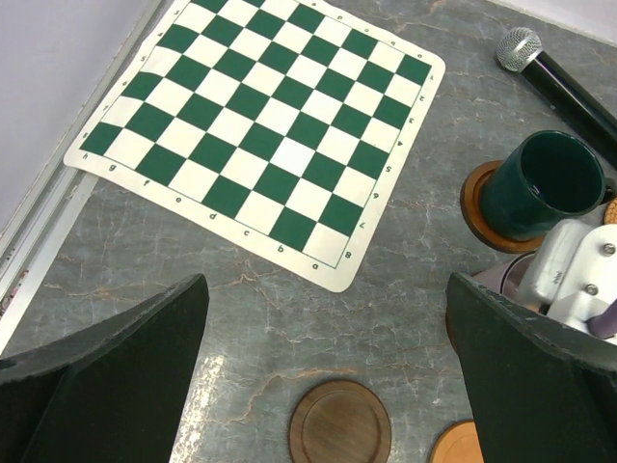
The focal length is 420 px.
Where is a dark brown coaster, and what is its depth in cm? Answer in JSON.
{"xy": [339, 422], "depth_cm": 35.8}
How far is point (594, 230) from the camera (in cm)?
17.7
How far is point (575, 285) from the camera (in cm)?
17.0
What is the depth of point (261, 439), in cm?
34.9
